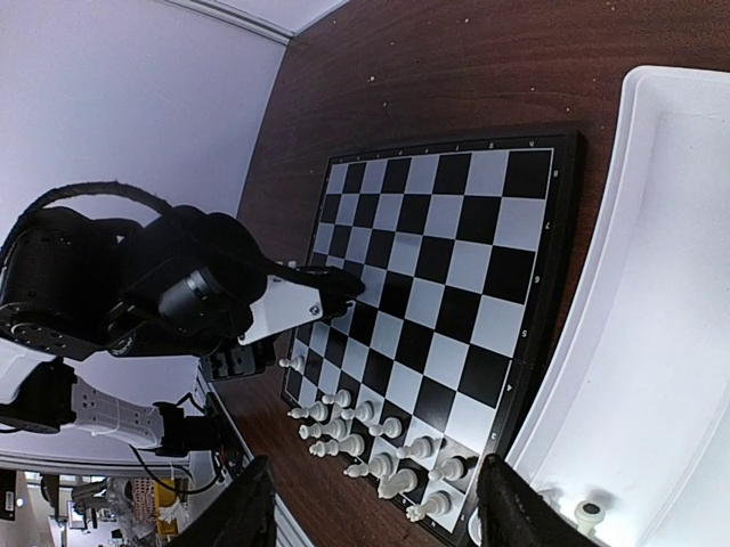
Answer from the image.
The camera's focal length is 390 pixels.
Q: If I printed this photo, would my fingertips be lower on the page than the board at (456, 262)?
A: Yes.
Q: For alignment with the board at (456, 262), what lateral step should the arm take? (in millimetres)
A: 55 mm right.
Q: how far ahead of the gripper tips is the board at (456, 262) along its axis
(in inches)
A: 6.9 in.
